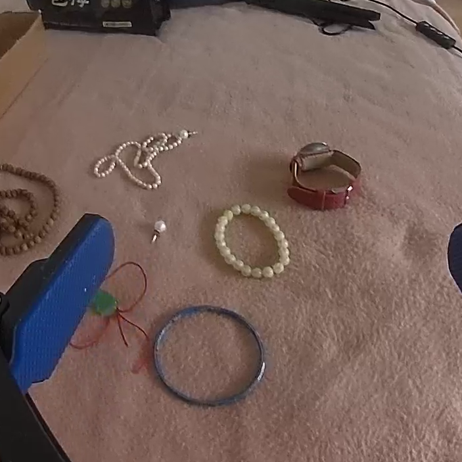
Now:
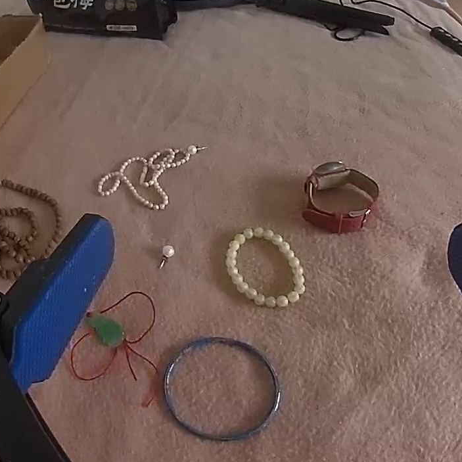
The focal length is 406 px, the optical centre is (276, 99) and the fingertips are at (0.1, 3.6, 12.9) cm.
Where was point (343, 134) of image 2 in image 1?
[328, 119]
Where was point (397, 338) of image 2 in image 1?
[379, 308]
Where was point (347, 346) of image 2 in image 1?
[330, 314]
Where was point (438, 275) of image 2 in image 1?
[419, 250]
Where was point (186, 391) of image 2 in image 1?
[175, 357]
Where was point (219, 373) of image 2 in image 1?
[207, 341]
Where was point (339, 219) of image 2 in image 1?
[322, 196]
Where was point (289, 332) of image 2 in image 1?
[274, 301]
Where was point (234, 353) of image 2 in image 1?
[222, 320]
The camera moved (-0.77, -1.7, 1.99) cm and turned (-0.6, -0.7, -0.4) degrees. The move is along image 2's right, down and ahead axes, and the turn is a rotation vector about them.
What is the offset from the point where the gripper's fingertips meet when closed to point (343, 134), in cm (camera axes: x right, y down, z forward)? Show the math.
Match in image 1: (328, 119)
Lens distortion: small
Corrected for the turn = (328, 119) rotated by (0.6, 0.7, 0.4) degrees = (333, 115)
Parallax in y = 115 − 134 = -19 px
Pixels from centre = 115 − 99 = 16 px
Depth = (focal length × move down − pixels from centre × move ahead) / parallax = (406 × (-1.7) − 16 × 1.99) / (-19) = (-690.2 − 31.84) / (-19) = -722.04 / (-19) = 38.0 cm
Right of the camera = (x − centre x) × depth / focal length = (343 − 276) × 38.0 / 406 = 6.3 cm
Down from the camera = (y − centre y) × depth / focal length = (134 − 99) × 38.0 / 406 = 3.3 cm
Offset = (right, down, depth) − fingertips = (6.3, 3.3, 38.0) − (0.1, 3.6, 12.9) = (6.2, -0.3, 25.1) cm
Would the fingertips close on that exact spot? no
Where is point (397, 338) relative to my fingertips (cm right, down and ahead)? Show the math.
Match in image 1: (379, 308)
Lens distortion: too large to triangulate
Estimated depth ≈ 22.5 cm
Right of the camera ≈ 8.0 cm
Down from the camera ≈ 15.8 cm
Offset = (right, down, depth) − fingertips = (8.0, 15.8, 22.5) − (0.1, 3.6, 12.9) = (7.9, 12.2, 9.6) cm
Would the fingertips close on that exact spot? no
